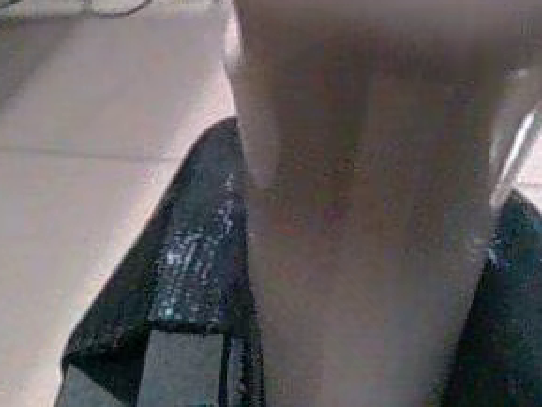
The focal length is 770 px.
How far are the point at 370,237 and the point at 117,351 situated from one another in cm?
2.2

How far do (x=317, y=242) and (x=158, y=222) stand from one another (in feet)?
0.062

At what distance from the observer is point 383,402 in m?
0.068

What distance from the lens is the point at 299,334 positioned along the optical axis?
6.4 centimetres

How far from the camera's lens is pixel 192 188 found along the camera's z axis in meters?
0.069

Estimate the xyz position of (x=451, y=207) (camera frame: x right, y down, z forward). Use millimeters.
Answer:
(13, 0, 54)

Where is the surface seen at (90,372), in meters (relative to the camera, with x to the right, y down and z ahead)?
(-0.014, 0.013, 0.062)

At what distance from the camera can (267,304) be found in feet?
0.212

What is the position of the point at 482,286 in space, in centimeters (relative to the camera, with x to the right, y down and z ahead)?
(1.8, 0.7, 6.6)

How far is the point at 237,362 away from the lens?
6.1 cm

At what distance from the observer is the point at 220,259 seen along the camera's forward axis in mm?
64

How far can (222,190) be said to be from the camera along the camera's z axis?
0.068 m

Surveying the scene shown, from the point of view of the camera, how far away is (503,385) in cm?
6.1

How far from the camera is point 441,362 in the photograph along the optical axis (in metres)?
0.068
